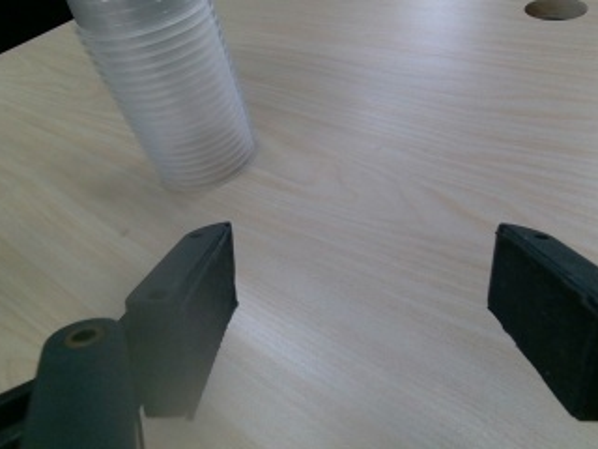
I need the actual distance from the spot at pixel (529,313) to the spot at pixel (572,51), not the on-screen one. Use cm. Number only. 29.6
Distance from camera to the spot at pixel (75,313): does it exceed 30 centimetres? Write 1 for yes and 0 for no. 0
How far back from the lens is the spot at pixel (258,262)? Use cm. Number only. 21.1
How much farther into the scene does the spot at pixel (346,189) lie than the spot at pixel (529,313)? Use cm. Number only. 15.2
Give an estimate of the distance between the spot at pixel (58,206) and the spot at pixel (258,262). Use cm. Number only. 15.7
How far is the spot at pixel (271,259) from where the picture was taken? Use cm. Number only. 21.2
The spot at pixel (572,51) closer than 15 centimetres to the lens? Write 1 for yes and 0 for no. 0
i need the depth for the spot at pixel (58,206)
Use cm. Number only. 27.9
